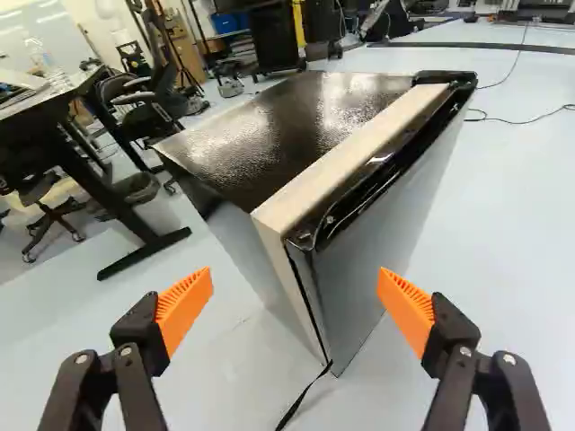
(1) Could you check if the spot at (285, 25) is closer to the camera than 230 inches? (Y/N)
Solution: Y
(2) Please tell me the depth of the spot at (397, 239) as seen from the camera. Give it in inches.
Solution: 17.2 inches
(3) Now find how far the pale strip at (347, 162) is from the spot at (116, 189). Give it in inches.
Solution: 53.4 inches
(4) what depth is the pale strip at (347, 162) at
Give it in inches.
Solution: 10.4 inches
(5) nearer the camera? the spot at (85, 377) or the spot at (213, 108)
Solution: the spot at (85, 377)
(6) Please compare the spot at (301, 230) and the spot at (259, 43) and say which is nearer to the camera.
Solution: the spot at (301, 230)
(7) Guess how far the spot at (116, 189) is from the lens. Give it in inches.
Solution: 44.8 inches
